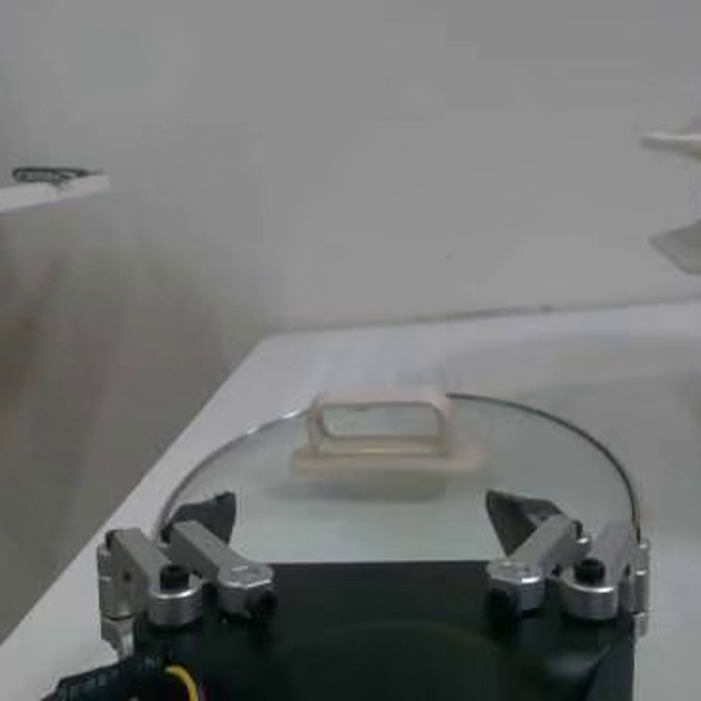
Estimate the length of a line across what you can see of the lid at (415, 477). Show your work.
True span ≈ 28.7 cm
Edge pixels: (184, 483), (626, 473)
Span in pixels = √((626 - 184)² + (483 - 473)²) = 442 px
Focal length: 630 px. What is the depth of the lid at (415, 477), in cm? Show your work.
Depth = focal length · true span / span in pixels = 630 · 28.7 / 442 = 40.9 cm
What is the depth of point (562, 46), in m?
0.604
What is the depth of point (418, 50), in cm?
62.7
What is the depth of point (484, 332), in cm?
65.4
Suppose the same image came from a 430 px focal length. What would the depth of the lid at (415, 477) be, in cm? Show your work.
Depth = focal length · true span / span in pixels = 430 · 28.7 / 442 = 27.9 cm
